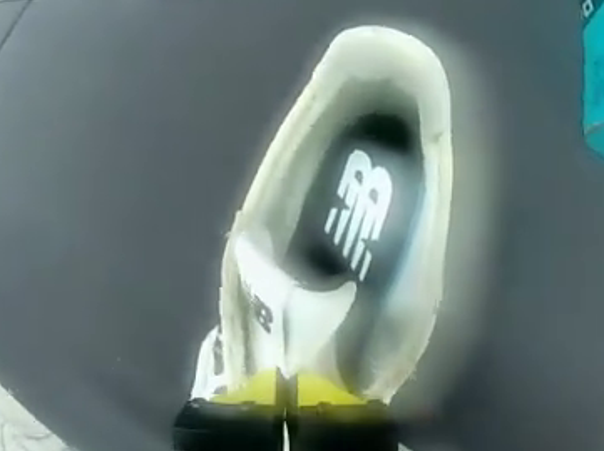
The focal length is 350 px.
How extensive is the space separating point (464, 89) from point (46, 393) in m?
0.408

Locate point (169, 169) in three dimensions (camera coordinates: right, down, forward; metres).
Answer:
(-0.089, -0.038, 0.225)

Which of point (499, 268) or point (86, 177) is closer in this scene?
point (499, 268)

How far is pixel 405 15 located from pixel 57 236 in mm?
315

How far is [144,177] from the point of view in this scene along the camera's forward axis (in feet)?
0.741

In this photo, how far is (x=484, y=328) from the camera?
201mm

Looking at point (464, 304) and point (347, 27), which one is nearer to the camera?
point (464, 304)

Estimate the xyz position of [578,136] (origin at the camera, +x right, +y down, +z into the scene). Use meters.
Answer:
(0.215, -0.072, 0.207)

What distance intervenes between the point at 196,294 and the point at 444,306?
157 millimetres

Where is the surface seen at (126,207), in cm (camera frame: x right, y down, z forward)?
(-12.2, -1.3, 22.5)

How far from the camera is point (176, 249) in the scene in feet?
0.721

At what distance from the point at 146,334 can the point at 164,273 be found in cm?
4.6

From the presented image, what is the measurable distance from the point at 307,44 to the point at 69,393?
325 mm

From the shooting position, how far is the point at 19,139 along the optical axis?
0.241 metres

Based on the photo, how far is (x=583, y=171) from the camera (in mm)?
204

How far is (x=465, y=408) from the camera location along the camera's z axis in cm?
19.7

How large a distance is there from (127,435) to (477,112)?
34.7 cm

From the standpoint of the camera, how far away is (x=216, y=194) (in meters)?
0.221

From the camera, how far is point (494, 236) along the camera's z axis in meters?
0.206

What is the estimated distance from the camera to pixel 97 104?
0.772ft
